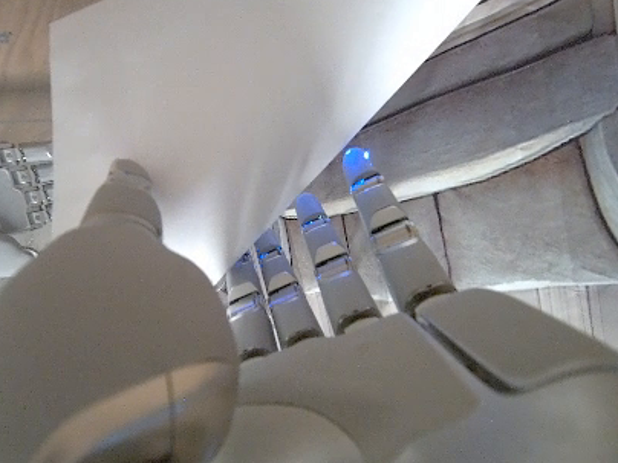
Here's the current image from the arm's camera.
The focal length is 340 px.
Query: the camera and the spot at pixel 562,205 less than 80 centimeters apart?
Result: Yep
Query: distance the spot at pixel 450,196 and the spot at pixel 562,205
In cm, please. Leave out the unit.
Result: 12.5
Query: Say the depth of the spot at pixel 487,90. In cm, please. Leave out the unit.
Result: 50.7
